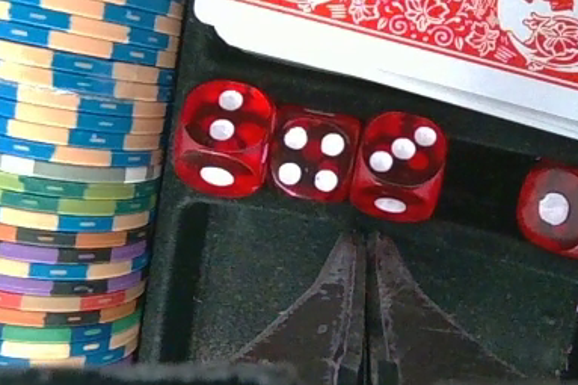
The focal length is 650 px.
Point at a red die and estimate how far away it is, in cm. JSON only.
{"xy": [228, 109], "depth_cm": 12.6}
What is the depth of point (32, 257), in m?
0.119
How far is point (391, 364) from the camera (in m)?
0.076
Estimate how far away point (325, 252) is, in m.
0.153
